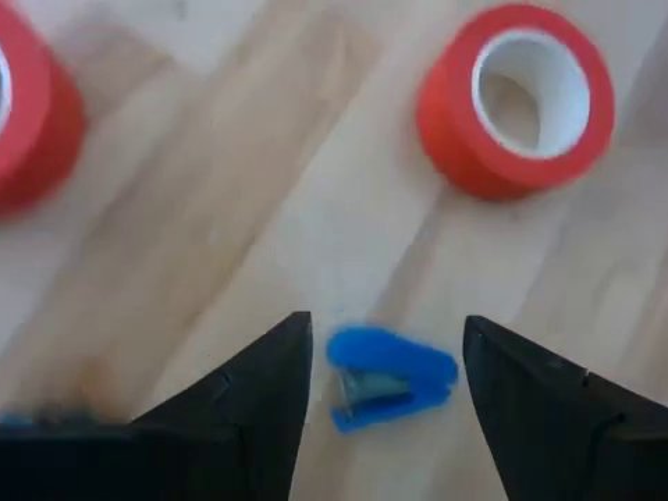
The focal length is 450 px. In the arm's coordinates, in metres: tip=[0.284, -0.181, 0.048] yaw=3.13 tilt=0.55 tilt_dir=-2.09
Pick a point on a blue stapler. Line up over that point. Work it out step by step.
Blue stapler: pixel (397, 373)
Going straight down, the gripper lands at: (351, 328)
Error right in the image ≈ 0.013 m
Error up in the image ≈ -0.014 m
Image right, in the arm's axes = (cos(yaw), sin(yaw)) = (cos(3.13), sin(3.13)) = (-1.000, 0.012)
Image up, in the arm's axes = (-sin(yaw), cos(yaw)) = (-0.012, -1.000)
Move = error right × image right + error up × image up = 0.013 × (-1.000, 0.012) + (-0.014) × (-0.012, -1.000) = (-0.013, 0.014) m
Target = tip + move = (0.284, -0.181) + (-0.013, 0.014) = (0.271, -0.167) m
Length of the move = √((-0.013)² + 0.014²) = 0.019 m
Lined up to begin with (within 0.02 m)? 0.019 < 0.02, so yes
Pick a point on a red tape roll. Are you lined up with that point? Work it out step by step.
Red tape roll: pixel (518, 42)
Going straight down, the gripper lands at: (351, 328)
Error right in the image ≈ 0.053 m
Error up in the image ≈ 0.094 m
Image right, in the arm's axes = (cos(yaw), sin(yaw)) = (cos(3.13), sin(3.13)) = (-1.000, 0.012)
Image up, in the arm's axes = (-sin(yaw), cos(yaw)) = (-0.012, -1.000)
Move = error right × image right + error up × image up = 0.053 × (-1.000, 0.012) + 0.094 × (-0.012, -1.000) = (-0.054, -0.093) m
Target = tip + move = (0.284, -0.181) + (-0.054, -0.093) = (0.230, -0.274) m
Length of the move = √((-0.054)² + (-0.093)²) = 0.108 m
Lined up (within 0.02 m)? 0.108 ≥ 0.02, so no
